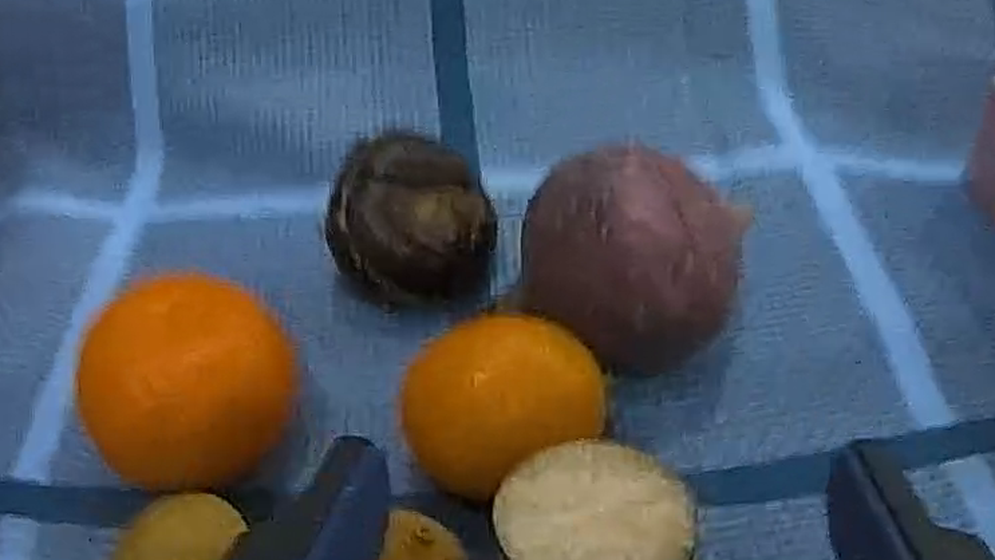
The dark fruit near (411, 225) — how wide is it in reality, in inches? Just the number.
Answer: 1.6
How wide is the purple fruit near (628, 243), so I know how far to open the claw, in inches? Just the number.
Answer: 1.9
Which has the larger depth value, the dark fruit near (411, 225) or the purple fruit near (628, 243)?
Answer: dark fruit
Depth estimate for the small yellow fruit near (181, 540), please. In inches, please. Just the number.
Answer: 4.9
